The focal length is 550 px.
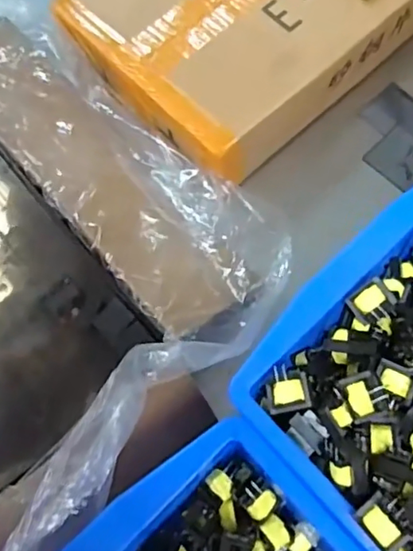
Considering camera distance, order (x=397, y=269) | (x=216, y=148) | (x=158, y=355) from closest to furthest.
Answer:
(x=158, y=355) → (x=397, y=269) → (x=216, y=148)

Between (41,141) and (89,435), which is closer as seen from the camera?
(89,435)

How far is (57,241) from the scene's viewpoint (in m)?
0.43

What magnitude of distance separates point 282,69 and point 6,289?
27.0cm

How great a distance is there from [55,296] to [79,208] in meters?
0.08

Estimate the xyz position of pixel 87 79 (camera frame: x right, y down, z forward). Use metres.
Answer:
(-0.094, -0.156, 0.431)

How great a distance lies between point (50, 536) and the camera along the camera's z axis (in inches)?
11.45

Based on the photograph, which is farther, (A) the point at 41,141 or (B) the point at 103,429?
(A) the point at 41,141

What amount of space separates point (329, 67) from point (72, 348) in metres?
0.28

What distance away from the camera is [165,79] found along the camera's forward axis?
0.41 m

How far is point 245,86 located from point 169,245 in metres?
0.14

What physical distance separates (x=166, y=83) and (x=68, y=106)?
3.16 inches

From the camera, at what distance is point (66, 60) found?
1.389 ft

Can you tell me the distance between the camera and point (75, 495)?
299mm

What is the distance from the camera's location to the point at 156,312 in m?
0.34

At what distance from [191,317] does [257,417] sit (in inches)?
3.01

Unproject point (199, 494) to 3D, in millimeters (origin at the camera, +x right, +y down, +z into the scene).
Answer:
(-4, 128, 335)

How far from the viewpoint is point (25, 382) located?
40.3cm

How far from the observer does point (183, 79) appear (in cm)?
40.9

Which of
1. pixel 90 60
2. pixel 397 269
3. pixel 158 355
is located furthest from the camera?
pixel 90 60

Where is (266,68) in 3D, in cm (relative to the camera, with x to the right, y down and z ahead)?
(4.5, -15.8, 40.6)

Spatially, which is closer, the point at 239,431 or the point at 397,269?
the point at 239,431

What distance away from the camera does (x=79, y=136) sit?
0.42 m
